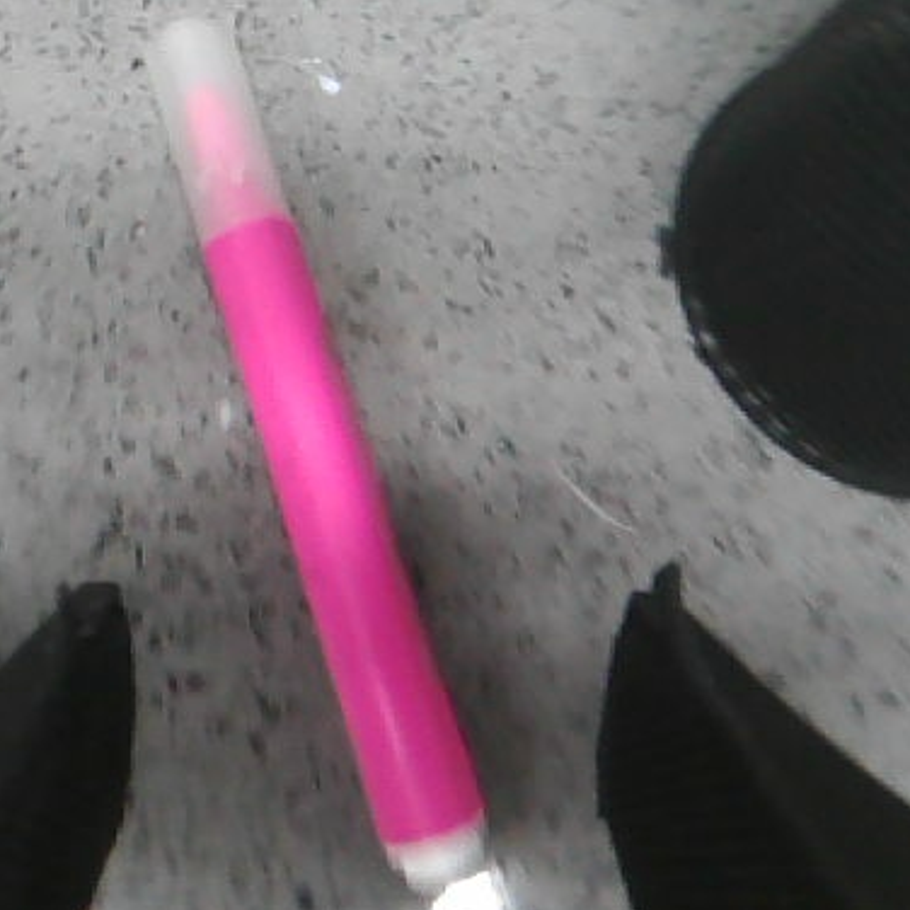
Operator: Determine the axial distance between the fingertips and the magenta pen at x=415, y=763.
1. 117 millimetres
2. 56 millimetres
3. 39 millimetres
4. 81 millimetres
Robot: 3.
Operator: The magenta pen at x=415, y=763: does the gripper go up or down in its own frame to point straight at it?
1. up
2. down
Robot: 2.
